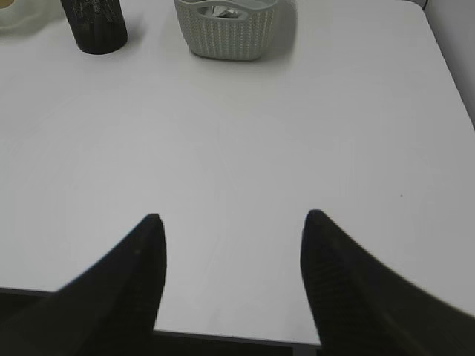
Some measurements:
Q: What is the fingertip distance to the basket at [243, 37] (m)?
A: Roughly 0.420 meters.
